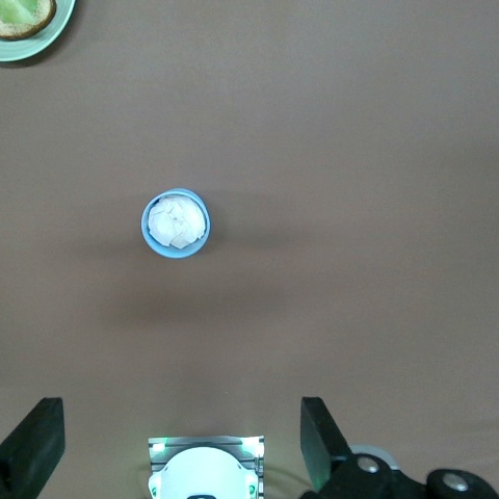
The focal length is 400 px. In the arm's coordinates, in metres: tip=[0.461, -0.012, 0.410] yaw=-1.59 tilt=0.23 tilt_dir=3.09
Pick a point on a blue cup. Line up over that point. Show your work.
Blue cup: pixel (169, 252)
Where the gripper would land: (201, 219)
Offset right in the picture ~ -0.038 m
Offset up in the picture ~ -0.038 m
Picture right, in the arm's axes = (cos(yaw), sin(yaw)) = (cos(-1.59), sin(-1.59)) = (-0.019, -1.000)
Picture up, in the arm's axes = (-sin(yaw), cos(yaw)) = (1.000, -0.019)
Move = offset right * picture right + offset up * picture up = -0.038 * (-0.019, -1.000) + (-0.038) * (1.000, -0.019) = (-0.037, 0.039) m
New position = tip + move = (0.461, -0.012) + (-0.037, 0.039) = (0.424, 0.027) m
Length of the move = sqrt((-0.037)**2 + 0.039**2) = 0.054 m
Lined up already (within 0.02 m)? 0.054 >= 0.02, so no
